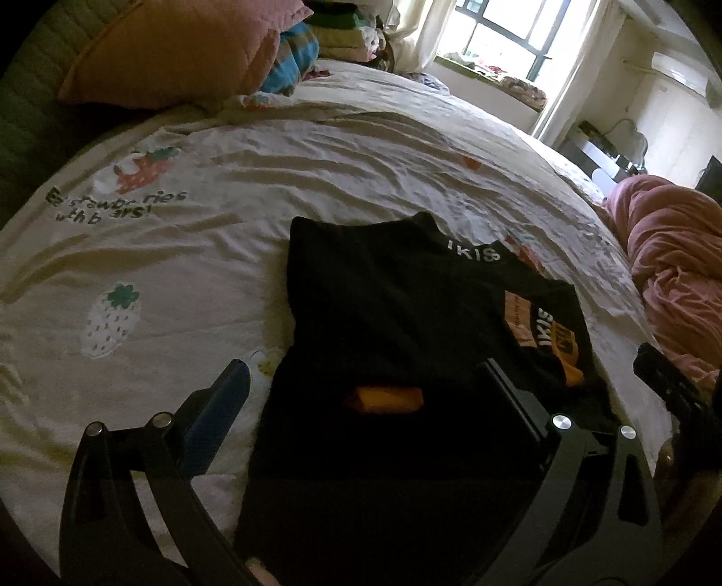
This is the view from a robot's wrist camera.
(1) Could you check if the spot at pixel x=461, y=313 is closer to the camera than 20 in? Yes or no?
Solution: yes
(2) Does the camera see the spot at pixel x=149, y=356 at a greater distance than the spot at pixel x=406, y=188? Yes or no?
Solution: no
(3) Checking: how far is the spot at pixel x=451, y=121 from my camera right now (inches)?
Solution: ~31.9 in
